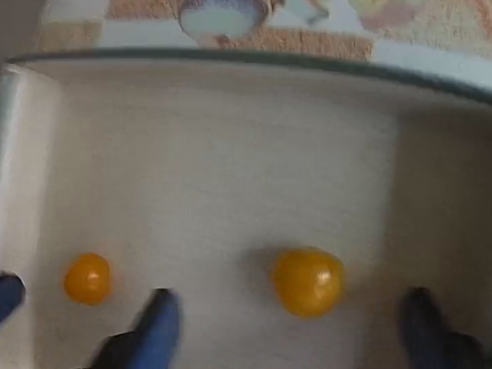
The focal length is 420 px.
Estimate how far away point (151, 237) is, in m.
0.16
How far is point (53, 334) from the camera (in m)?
0.18
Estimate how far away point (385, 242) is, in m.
0.13
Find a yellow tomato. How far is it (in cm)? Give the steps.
Pixel: (308, 277)
Endpoints: (272, 282), (343, 282)
Size in the image = 343 − 272 = 71 px
Real size ≈ 2.2 cm
Distance from the camera = focal length × real size ÷ size in the image = 420 × 2.2 ÷ 71 = 13.0 cm
